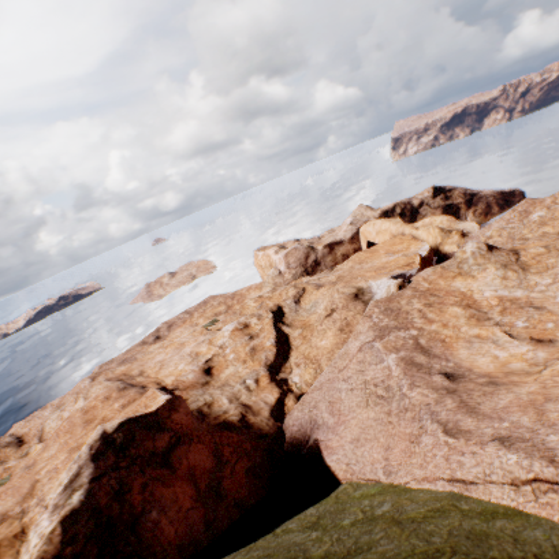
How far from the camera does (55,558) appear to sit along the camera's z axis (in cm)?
1386

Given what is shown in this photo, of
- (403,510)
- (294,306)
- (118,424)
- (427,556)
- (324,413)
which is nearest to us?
(427,556)

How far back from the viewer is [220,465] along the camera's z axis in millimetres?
24330

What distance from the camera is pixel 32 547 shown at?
1443 centimetres

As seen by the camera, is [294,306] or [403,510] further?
[294,306]

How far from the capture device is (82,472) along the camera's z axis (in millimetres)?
18030

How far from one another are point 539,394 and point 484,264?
20090 millimetres

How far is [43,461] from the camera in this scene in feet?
107

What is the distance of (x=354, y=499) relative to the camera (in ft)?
66.7

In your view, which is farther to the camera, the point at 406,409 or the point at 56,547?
the point at 406,409

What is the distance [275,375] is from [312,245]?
44981 mm

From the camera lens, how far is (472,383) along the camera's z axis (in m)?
23.4

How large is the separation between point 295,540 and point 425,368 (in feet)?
44.7

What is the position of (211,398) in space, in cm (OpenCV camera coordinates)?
(-568, 1028, 3664)

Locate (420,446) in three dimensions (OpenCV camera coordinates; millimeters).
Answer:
(7194, 8558, 20977)

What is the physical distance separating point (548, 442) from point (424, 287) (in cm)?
2231

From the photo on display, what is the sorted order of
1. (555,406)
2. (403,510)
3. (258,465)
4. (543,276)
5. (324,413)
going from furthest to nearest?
1. (543,276)
2. (324,413)
3. (258,465)
4. (555,406)
5. (403,510)

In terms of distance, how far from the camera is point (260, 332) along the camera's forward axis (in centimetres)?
4639

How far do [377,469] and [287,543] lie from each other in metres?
7.86

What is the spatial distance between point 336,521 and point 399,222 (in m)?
57.7

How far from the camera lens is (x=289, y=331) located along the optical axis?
1801 inches

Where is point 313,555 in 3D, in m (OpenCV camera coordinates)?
(1.23, 9.84, 14.47)
